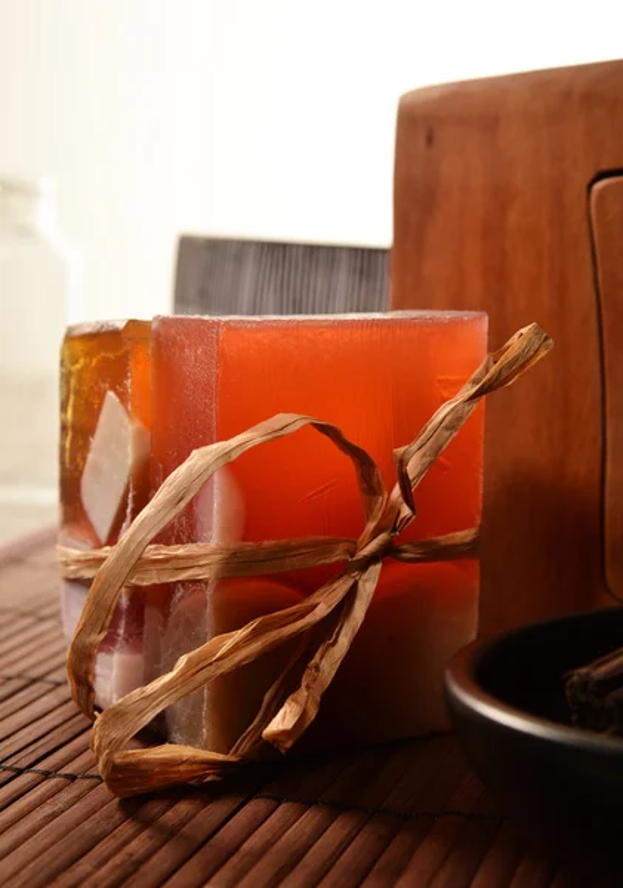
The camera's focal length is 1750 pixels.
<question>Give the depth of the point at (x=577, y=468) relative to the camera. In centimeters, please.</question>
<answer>Approx. 34.6 centimetres</answer>
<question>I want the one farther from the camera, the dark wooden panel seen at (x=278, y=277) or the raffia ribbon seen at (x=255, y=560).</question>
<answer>The dark wooden panel</answer>
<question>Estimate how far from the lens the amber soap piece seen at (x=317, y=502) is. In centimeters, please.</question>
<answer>Approx. 30.7 centimetres</answer>
